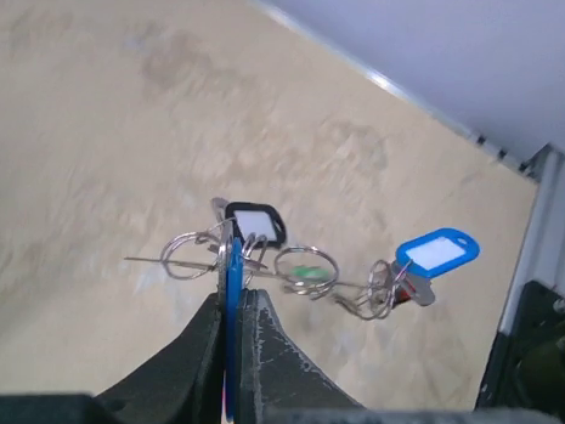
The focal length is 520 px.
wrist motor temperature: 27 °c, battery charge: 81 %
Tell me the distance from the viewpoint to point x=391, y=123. 58cm
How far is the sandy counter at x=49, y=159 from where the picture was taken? 43cm
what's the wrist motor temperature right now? the wrist motor is at 27 °c.
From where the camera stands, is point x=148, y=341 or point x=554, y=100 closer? point x=148, y=341
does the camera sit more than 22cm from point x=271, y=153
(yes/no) yes
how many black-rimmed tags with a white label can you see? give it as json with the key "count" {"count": 1}
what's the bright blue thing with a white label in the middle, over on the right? a key tag
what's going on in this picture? a dark gripper is over a beige mottled surface, with metal rings, a thin rod and some key tags in front of it.
